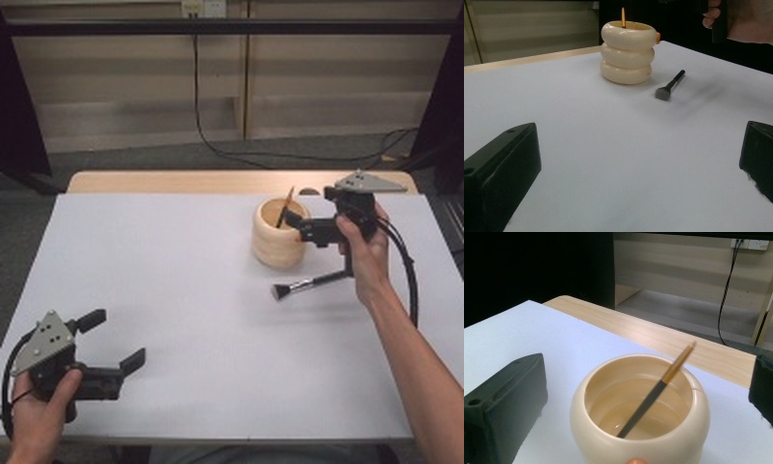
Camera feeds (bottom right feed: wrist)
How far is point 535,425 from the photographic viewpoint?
0.840 feet

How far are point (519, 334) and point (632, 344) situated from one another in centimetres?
22.5

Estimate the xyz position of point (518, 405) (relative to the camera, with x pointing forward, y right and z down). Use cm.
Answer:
(6.8, -3.1, 1.8)

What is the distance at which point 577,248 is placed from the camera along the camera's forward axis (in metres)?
1.27

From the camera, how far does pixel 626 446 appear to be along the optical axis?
125mm

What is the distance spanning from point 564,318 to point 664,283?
1.20 m

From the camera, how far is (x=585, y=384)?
165mm

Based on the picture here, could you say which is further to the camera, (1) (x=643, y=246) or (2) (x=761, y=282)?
(1) (x=643, y=246)

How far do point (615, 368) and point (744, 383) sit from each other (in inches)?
8.61

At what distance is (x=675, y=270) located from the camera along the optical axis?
1392 millimetres

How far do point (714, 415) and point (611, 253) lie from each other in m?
1.15

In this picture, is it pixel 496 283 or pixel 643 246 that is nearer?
pixel 496 283

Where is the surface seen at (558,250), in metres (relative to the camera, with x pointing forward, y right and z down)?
(1.253, -0.348, -0.567)

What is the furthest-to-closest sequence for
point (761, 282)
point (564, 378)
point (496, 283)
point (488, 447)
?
1. point (761, 282)
2. point (496, 283)
3. point (564, 378)
4. point (488, 447)

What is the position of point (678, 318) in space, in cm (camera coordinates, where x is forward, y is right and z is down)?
(171.6, 48.9, -24.0)

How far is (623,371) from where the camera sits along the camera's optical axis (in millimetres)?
191

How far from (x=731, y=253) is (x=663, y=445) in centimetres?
130.5

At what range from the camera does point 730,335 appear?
1.45m

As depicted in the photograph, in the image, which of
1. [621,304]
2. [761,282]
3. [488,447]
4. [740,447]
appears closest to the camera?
[488,447]

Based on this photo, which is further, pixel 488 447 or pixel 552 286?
pixel 552 286

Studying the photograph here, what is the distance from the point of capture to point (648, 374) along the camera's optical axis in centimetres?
19.1

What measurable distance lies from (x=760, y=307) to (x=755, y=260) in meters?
0.28

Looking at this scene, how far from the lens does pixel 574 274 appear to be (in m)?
1.39
